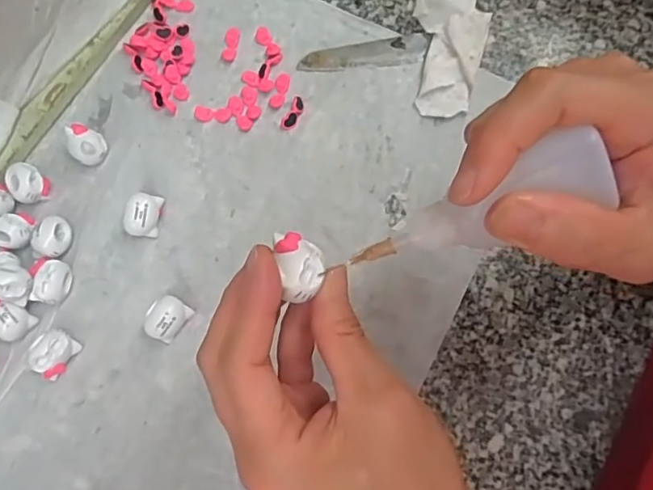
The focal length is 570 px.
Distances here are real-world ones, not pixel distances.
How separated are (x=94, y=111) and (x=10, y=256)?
11.0 centimetres

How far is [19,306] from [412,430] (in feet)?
0.788

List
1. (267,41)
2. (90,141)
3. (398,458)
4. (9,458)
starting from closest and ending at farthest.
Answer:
1. (398,458)
2. (9,458)
3. (90,141)
4. (267,41)

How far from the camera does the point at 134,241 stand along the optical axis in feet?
1.136

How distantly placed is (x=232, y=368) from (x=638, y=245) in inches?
5.33

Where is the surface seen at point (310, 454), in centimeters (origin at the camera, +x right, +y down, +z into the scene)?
(-0.5, 6.9, 18.8)

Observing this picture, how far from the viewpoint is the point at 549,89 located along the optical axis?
0.171 m

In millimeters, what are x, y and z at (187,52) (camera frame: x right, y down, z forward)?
(-94, -130, 379)

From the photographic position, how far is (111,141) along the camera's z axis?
0.361 meters

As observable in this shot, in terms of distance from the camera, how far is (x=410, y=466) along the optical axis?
19.6 centimetres

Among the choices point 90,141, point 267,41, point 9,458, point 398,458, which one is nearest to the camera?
point 398,458

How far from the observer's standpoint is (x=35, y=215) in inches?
13.71

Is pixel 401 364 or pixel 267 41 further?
pixel 267 41

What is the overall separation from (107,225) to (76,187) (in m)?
0.035

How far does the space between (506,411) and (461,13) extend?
0.825 feet

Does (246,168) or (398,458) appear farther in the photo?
(246,168)

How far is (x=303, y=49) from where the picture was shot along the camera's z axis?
38.5cm

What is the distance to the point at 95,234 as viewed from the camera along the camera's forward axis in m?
0.348

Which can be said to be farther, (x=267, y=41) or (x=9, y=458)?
(x=267, y=41)

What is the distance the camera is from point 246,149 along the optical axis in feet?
1.202

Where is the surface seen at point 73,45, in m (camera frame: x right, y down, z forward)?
(-0.167, -0.131, 0.365)

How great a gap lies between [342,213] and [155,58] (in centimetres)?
16.5

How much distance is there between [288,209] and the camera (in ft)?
1.157
